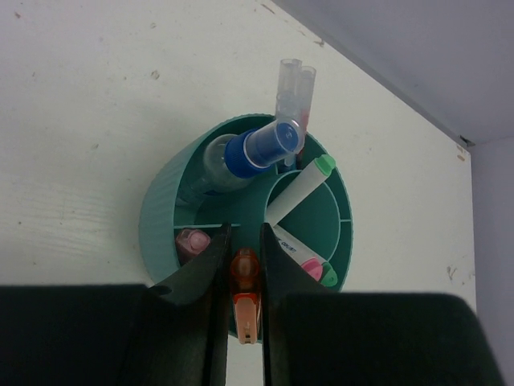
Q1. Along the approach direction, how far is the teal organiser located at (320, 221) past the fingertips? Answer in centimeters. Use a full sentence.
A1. Only counting the approach direction, the teal organiser located at (320, 221) is forward of the fingertip plane by 4.5 centimeters.

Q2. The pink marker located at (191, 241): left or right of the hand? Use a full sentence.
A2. Measured against the claw, the pink marker located at (191, 241) lies left.

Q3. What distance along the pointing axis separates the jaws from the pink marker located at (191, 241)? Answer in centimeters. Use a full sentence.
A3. The approach depth from the fingertips to the pink marker located at (191, 241) is about 1.2 centimeters.

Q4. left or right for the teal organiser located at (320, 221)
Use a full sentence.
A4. The teal organiser located at (320, 221) lies to the gripper's right.

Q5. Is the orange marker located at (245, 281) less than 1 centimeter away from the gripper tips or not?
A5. No

